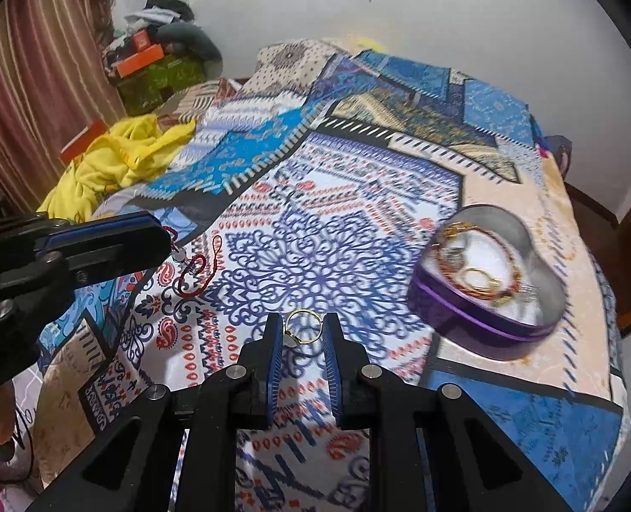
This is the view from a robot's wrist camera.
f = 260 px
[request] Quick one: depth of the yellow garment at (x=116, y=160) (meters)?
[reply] Roughly 0.433 meters.
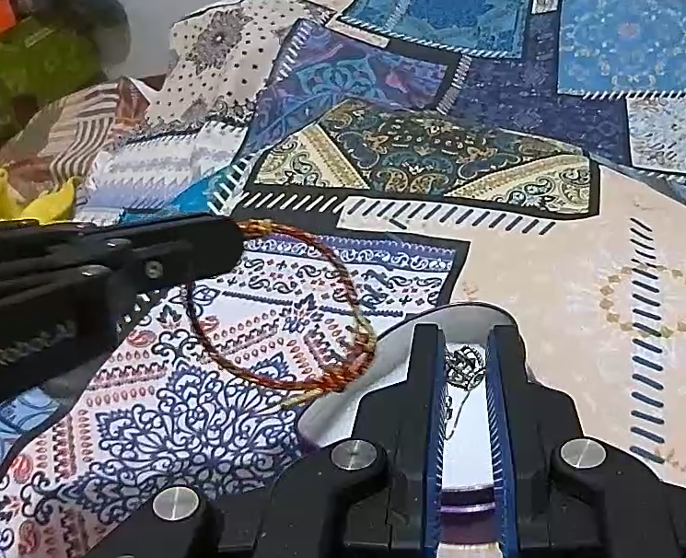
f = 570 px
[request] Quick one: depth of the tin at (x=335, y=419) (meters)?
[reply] Roughly 0.212 meters.
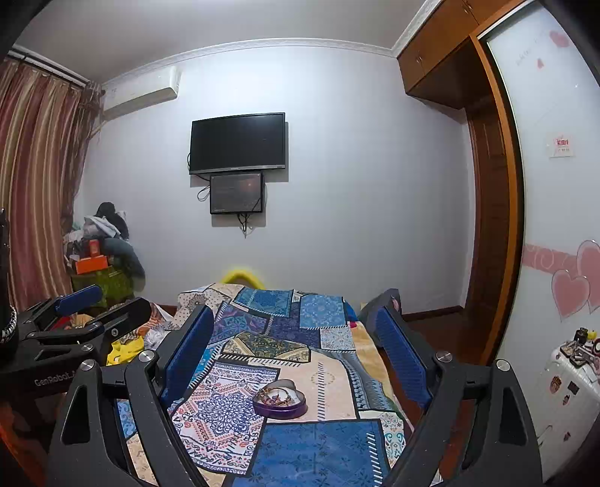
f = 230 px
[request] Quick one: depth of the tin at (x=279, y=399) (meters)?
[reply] Roughly 0.384 meters.
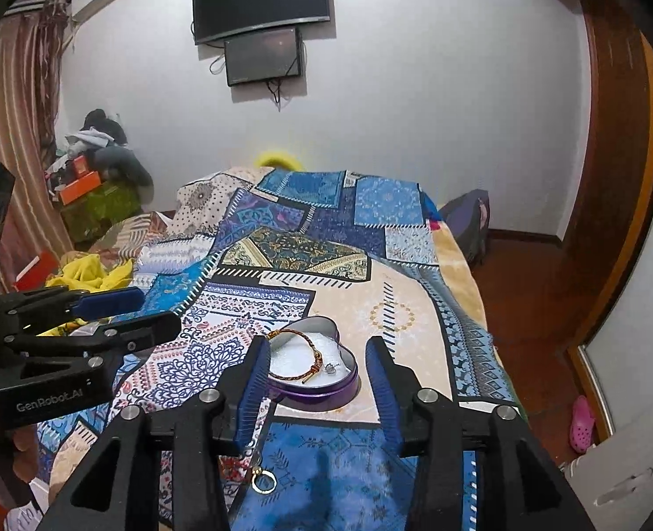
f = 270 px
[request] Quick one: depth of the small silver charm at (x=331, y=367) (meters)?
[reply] Roughly 0.240 meters.
